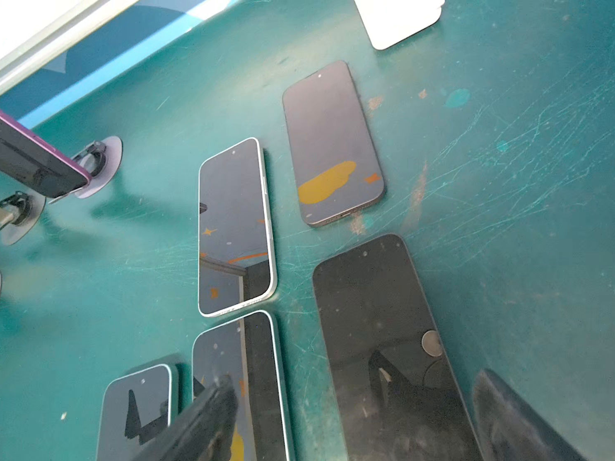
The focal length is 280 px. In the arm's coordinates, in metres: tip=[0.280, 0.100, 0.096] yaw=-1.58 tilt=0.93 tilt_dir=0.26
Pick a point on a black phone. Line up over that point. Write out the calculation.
Black phone: pixel (340, 182)
Where the gripper would land: (392, 376)
Error right in the image ≈ -0.033 m
Error up in the image ≈ 0.131 m
Image right, in the arm's axes = (cos(yaw), sin(yaw)) = (cos(-1.58), sin(-1.58)) = (-0.009, -1.000)
Image up, in the arm's axes = (-sin(yaw), cos(yaw)) = (1.000, -0.009)
Move = error right * image right + error up * image up = -0.033 * (-0.009, -1.000) + 0.131 * (1.000, -0.009) = (0.131, 0.032) m
Goal = tip + move = (0.280, 0.100) + (0.131, 0.032) = (0.411, 0.132) m
Length of the move = sqrt(0.131^2 + 0.032^2) = 0.135 m
Lined up already (within 0.02 m)? 0.135 >= 0.02, so no
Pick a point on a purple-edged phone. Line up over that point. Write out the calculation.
Purple-edged phone: pixel (36, 154)
Where the gripper would land: (392, 376)
Error right in the image ≈ -0.346 m
Error up in the image ≈ 0.190 m
Image right, in the arm's axes = (cos(yaw), sin(yaw)) = (cos(-1.58), sin(-1.58)) = (-0.009, -1.000)
Image up, in the arm's axes = (-sin(yaw), cos(yaw)) = (1.000, -0.009)
Move = error right * image right + error up * image up = -0.346 * (-0.009, -1.000) + 0.190 * (1.000, -0.009) = (0.193, 0.344) m
Goal = tip + move = (0.280, 0.100) + (0.193, 0.344) = (0.473, 0.444) m
Length of the move = sqrt(0.193^2 + 0.344^2) = 0.394 m
Lined up already (within 0.02 m)? 0.394 >= 0.02, so no
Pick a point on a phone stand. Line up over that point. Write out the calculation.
Phone stand: pixel (100, 158)
Where the gripper would land: (392, 376)
Error right in the image ≈ -0.366 m
Error up in the image ≈ 0.233 m
Image right, in the arm's axes = (cos(yaw), sin(yaw)) = (cos(-1.58), sin(-1.58)) = (-0.009, -1.000)
Image up, in the arm's axes = (-sin(yaw), cos(yaw)) = (1.000, -0.009)
Move = error right * image right + error up * image up = -0.366 * (-0.009, -1.000) + 0.233 * (1.000, -0.009) = (0.236, 0.364) m
Goal = tip + move = (0.280, 0.100) + (0.236, 0.364) = (0.516, 0.464) m
Length of the move = sqrt(0.236^2 + 0.364^2) = 0.434 m
Lined up already (within 0.02 m)? 0.434 >= 0.02, so no
